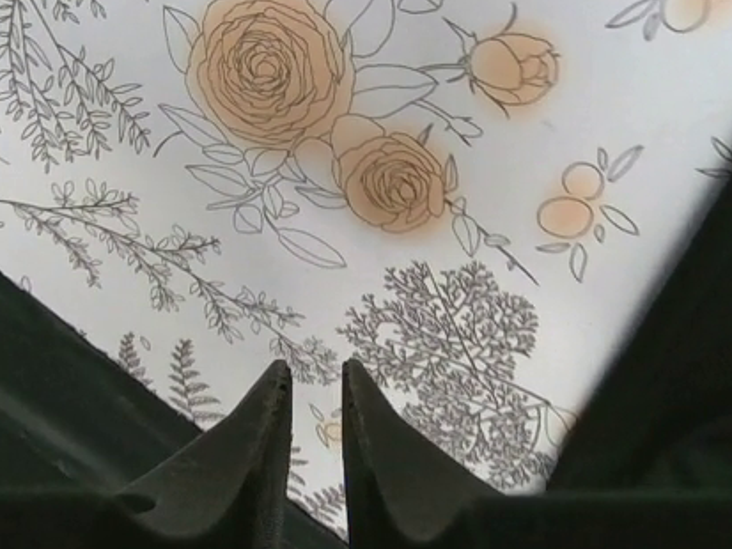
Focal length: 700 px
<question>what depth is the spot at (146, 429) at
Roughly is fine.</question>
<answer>24 centimetres or so.</answer>
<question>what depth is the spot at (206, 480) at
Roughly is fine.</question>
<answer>8 centimetres or so.</answer>
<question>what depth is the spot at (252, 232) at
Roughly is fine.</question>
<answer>19 centimetres or so.</answer>
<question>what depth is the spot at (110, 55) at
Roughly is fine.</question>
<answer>17 centimetres or so.</answer>
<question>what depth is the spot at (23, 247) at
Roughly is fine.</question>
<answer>21 centimetres or so.</answer>
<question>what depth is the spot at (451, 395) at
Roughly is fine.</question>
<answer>21 centimetres or so.</answer>
